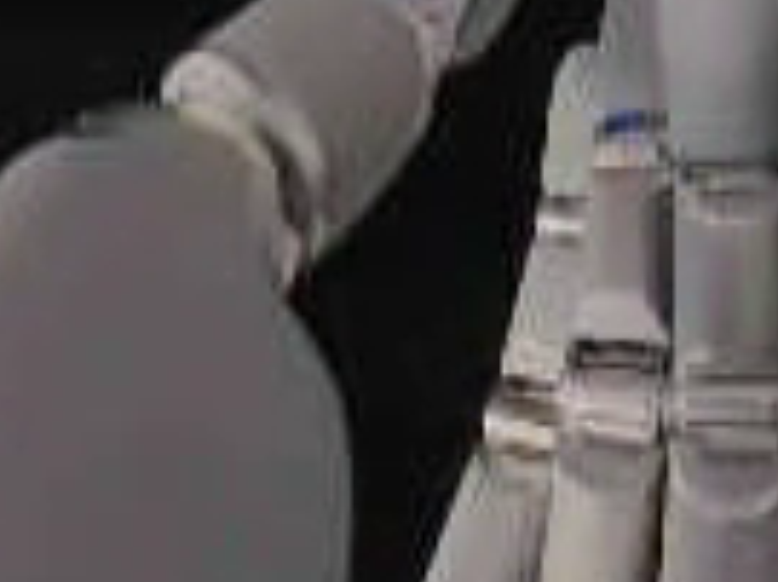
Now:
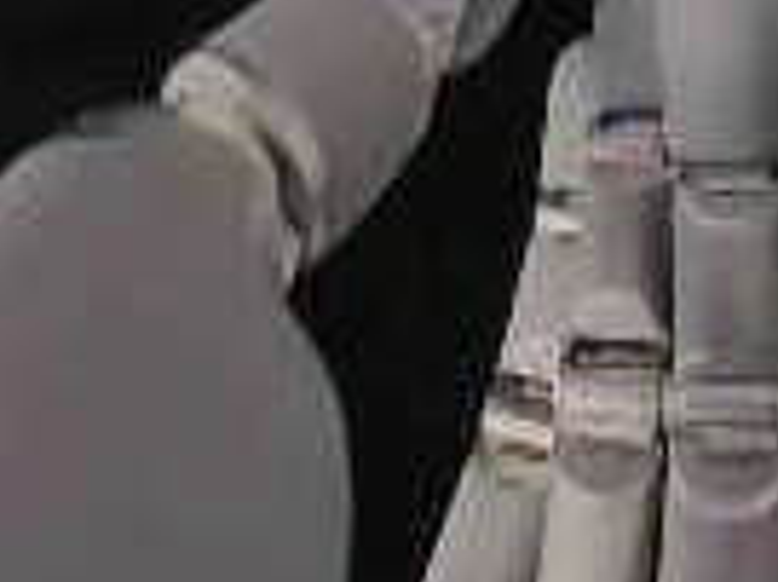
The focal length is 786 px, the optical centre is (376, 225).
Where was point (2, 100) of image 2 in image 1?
[35, 51]
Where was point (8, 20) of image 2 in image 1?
out of view
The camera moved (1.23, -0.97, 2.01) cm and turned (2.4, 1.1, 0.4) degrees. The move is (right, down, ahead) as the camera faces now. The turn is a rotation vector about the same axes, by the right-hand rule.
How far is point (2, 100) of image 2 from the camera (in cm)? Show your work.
Match in image 1: (35, 51)
Lens distortion: too large to triangulate
Depth ≈ 87.0 cm
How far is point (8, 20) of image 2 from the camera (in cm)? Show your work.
Match in image 1: out of view, so can't triangulate
Depth ≈ 91.2 cm
